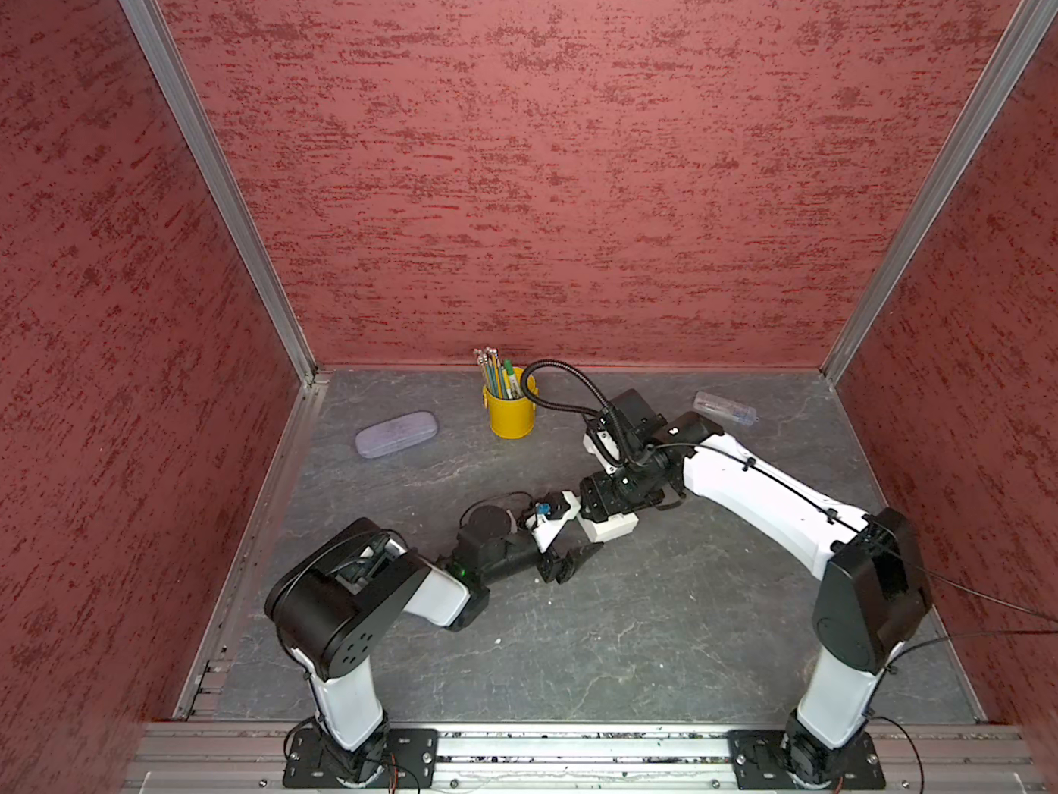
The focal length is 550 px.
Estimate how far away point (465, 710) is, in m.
0.796
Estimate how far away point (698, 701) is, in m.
0.811
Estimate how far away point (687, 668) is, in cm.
83.9
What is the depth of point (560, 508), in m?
0.747
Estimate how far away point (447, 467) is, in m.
1.069
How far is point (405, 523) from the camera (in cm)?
99.6
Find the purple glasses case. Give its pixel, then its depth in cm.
(382, 437), 107.4 cm
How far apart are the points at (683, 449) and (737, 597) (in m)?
0.436
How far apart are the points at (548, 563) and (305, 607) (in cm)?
38.3
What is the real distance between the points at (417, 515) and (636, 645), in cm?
43.9
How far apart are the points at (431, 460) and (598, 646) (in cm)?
46.9
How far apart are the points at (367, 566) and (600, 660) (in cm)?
44.9
